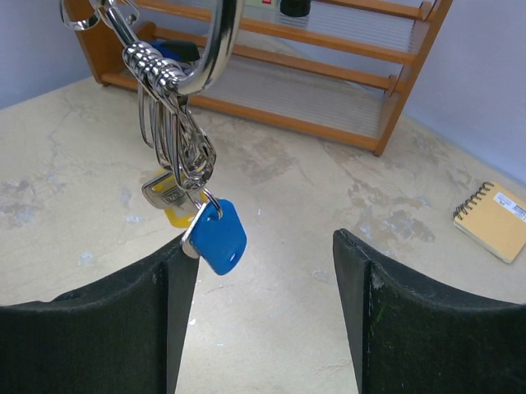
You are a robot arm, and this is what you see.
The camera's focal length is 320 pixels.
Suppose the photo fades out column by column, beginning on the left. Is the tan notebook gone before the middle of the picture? no
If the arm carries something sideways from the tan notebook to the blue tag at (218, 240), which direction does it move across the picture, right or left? left
